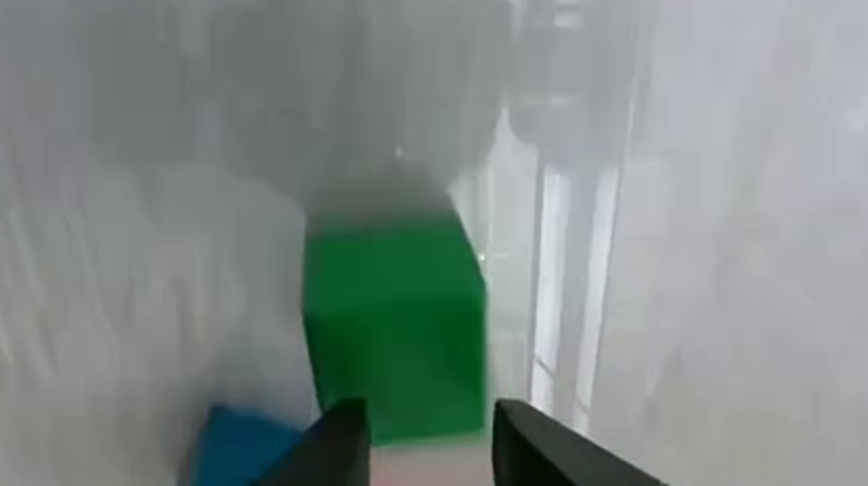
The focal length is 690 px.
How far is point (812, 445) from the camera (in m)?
0.166
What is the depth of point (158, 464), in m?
0.160
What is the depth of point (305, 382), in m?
0.149
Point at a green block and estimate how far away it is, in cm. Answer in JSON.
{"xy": [393, 283], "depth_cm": 11.2}
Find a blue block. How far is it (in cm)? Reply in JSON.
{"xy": [248, 440], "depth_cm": 14.5}
